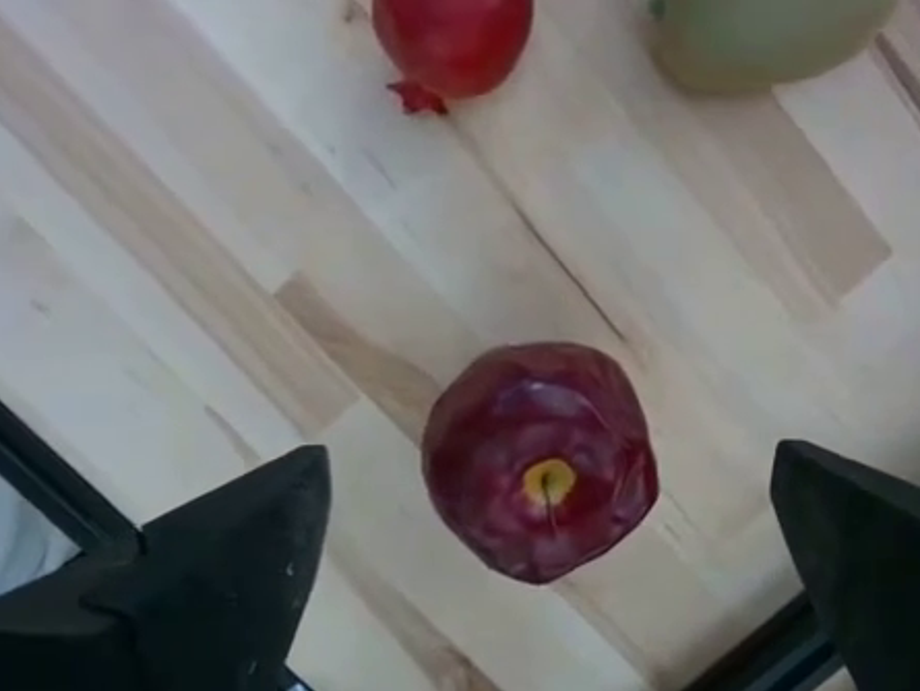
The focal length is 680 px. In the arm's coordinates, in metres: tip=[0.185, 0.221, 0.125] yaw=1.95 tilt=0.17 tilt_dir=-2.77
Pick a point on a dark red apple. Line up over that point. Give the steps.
Dark red apple: at (540, 460)
Where the gripper would land: (546, 390)
Error right in the picture ~ -0.001 m
Error up in the picture ~ -0.017 m
Picture right, in the arm's axes = (cos(yaw), sin(yaw)) = (cos(1.95), sin(1.95)) = (-0.370, 0.929)
Picture up, in the arm's axes = (-sin(yaw), cos(yaw)) = (-0.929, -0.370)
Move = error right * picture right + error up * picture up = -0.001 * (-0.370, 0.929) + (-0.017) * (-0.929, -0.370) = (0.016, 0.005) m
Goal = tip + move = (0.185, 0.221) + (0.016, 0.005) = (0.201, 0.226) m
Length of the move = sqrt(0.016**2 + 0.005**2) = 0.017 m
Lined up to begin with (within 0.02 m)? 0.017 < 0.02, so yes
